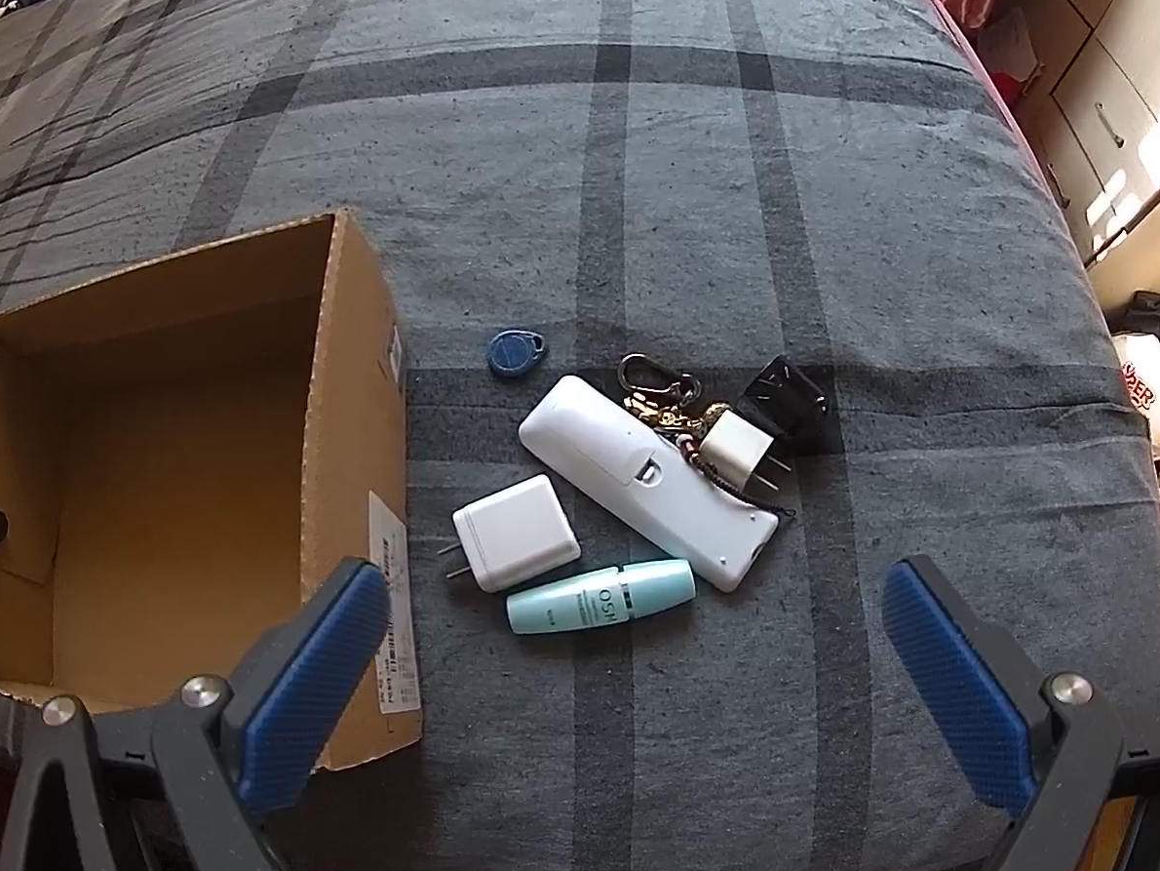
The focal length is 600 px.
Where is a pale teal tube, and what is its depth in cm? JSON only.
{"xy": [615, 595], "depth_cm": 26.1}
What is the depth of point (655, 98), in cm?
42.1
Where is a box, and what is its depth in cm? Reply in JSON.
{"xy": [188, 432], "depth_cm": 29.4}
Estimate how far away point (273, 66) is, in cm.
43.5
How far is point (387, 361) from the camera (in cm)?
27.7
